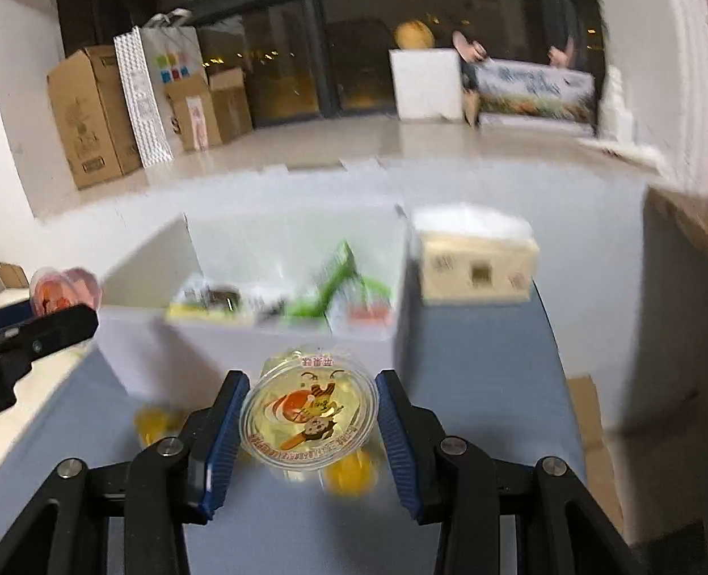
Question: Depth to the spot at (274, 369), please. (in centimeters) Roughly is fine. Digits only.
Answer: 11

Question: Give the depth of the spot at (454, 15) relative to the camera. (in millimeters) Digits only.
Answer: 741

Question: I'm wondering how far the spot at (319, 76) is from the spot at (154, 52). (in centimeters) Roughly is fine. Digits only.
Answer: 48

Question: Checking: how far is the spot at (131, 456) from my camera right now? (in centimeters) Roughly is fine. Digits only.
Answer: 24

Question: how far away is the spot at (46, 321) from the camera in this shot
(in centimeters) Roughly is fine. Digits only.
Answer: 11

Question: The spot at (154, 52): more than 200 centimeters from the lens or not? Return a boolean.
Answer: false

